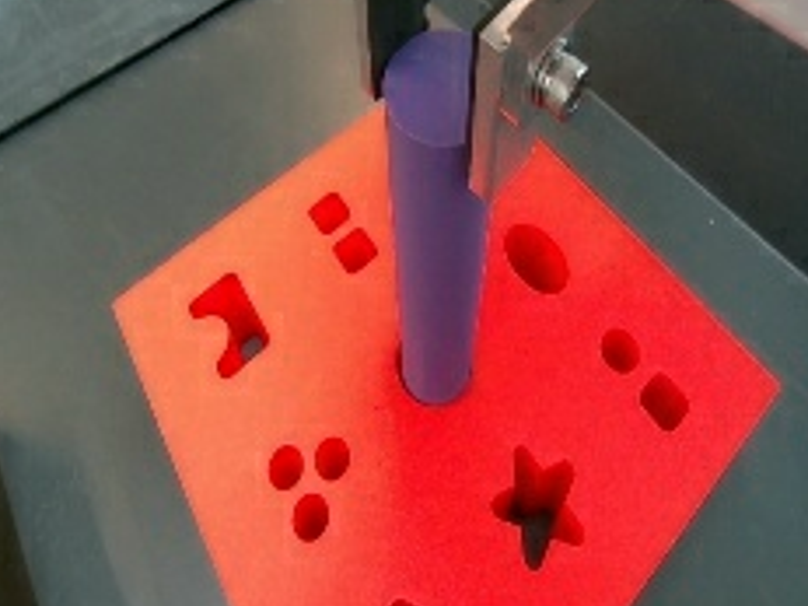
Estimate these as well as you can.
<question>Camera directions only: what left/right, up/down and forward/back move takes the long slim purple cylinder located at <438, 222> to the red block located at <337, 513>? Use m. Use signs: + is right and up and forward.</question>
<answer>(-0.039, -0.089, 0.063)</answer>
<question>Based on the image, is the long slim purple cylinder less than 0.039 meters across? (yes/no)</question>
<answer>yes</answer>
